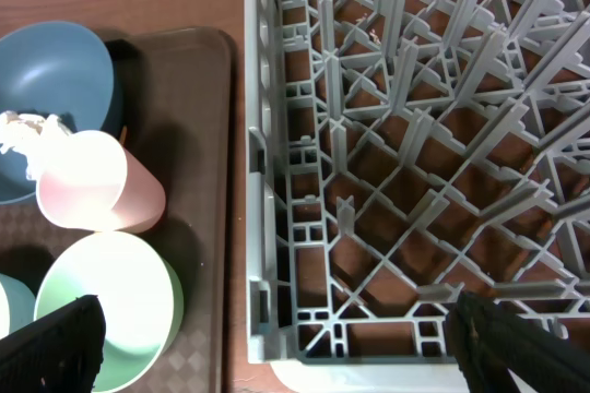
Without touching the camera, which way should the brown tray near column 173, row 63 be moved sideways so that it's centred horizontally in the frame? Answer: right
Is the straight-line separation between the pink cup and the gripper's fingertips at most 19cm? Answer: No
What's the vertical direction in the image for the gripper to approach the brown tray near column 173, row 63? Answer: up
